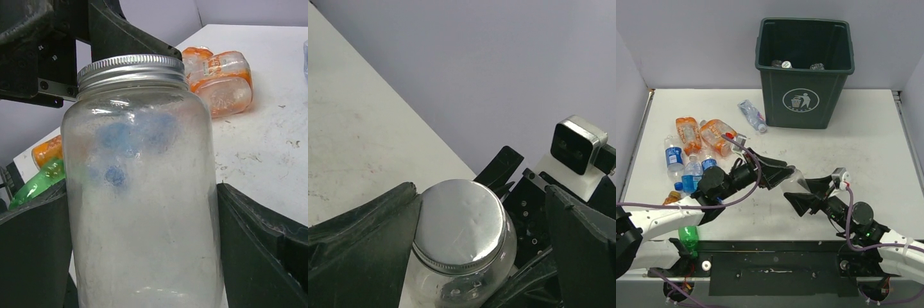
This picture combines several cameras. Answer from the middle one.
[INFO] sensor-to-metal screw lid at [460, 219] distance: 6 in
